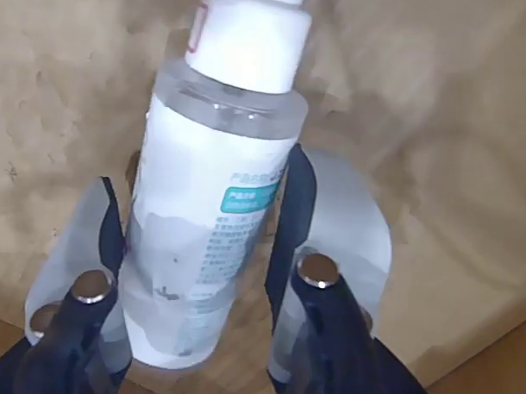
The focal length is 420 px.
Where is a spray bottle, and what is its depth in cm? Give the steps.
Position in the image: (226, 115)
Edge pixels: (154, 88), (296, 141)
Span in the image = √((296 - 154)² + (141 - 88)²) = 152 px
True span ≈ 3.5 cm
Distance = focal length · true span / span in the image = 420 · 3.5 / 152 = 9.7 cm
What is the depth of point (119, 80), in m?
0.132
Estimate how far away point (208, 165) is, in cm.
9.6
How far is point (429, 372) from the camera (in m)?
0.179
